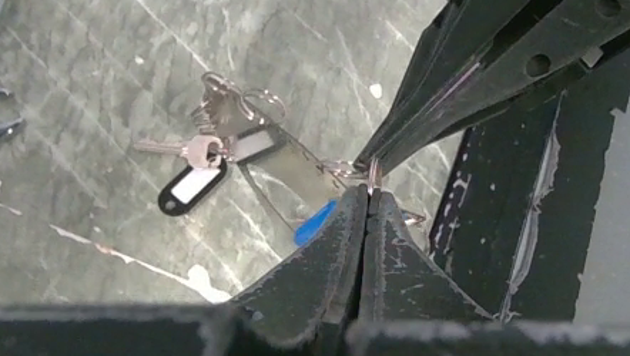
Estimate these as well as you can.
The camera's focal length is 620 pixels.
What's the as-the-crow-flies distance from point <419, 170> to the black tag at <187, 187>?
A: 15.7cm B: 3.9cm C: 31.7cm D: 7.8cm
A
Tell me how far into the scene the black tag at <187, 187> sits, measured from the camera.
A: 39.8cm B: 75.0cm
A
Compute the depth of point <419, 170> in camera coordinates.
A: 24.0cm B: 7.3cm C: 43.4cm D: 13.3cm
C
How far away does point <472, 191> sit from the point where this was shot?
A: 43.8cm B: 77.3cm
A
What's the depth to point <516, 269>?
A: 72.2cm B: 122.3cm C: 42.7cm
C
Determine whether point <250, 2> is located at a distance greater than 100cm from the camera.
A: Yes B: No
B
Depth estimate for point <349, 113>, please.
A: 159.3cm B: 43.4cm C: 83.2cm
B
